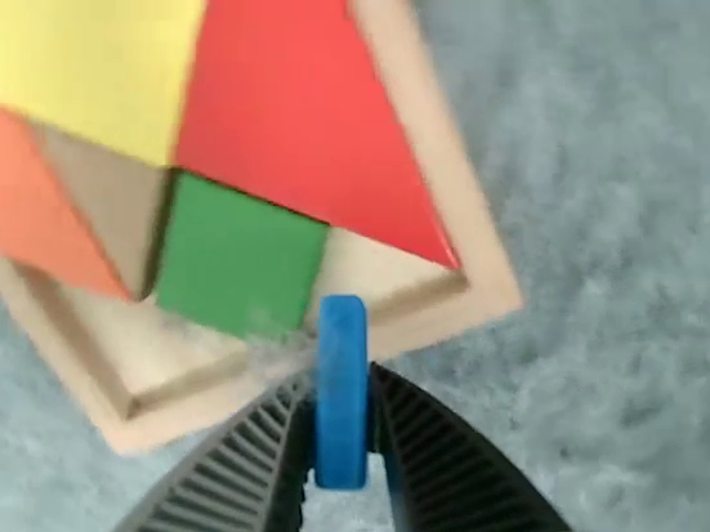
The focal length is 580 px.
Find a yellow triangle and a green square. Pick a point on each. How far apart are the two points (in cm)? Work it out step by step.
Yellow triangle: pixel (97, 66), depth ≈ 12.6 cm
Green square: pixel (239, 258), depth ≈ 13.8 cm
Gap in the image plane ≈ 4.9 cm
Depth gap = 13.8 - 12.6 = 1.2 cm
Total distance = √(gap in the image plane² + depth gap²) = √(4.9² + 1.2²) = 5.0 cm
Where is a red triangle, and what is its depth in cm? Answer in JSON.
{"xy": [303, 116], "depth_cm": 12.4}
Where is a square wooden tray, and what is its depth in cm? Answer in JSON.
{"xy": [476, 246], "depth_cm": 13.1}
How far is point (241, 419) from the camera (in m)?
0.105
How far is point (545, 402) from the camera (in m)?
0.156
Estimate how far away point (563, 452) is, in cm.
16.2
